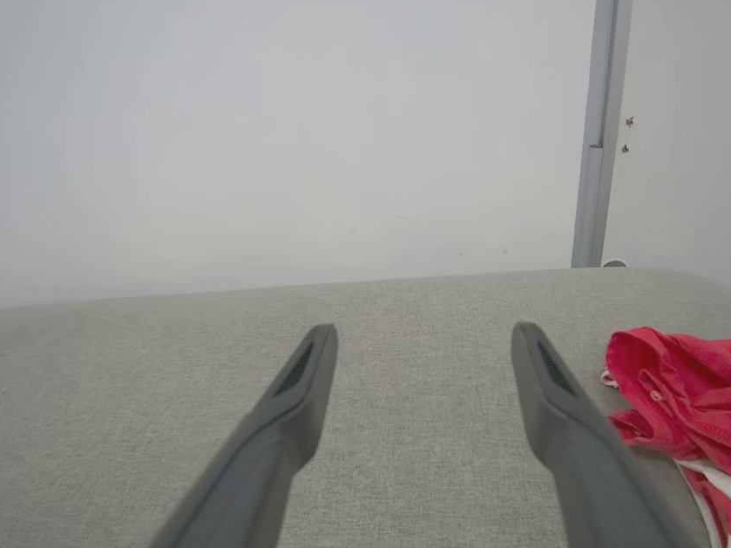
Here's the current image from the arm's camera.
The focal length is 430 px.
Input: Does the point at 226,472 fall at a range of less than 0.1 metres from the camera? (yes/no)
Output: Yes
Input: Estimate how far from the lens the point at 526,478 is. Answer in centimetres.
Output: 23.6 centimetres
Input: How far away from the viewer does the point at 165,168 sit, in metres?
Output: 0.620 metres
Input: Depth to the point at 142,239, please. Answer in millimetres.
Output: 673 millimetres
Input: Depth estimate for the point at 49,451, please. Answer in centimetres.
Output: 31.6 centimetres
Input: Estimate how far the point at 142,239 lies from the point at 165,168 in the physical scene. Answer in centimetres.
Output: 12.1 centimetres
